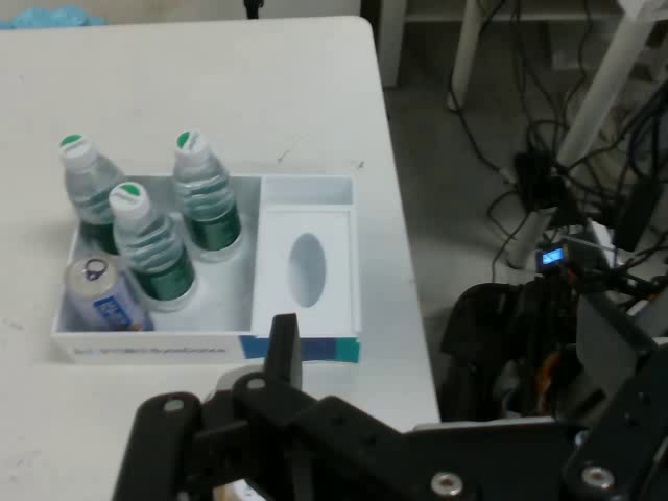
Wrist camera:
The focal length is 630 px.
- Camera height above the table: 65.1 centimeters.
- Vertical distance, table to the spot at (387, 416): 0.0 centimeters.
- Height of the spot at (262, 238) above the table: 7.9 centimeters.
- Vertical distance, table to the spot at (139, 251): 13.7 centimeters.
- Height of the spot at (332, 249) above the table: 7.5 centimeters.
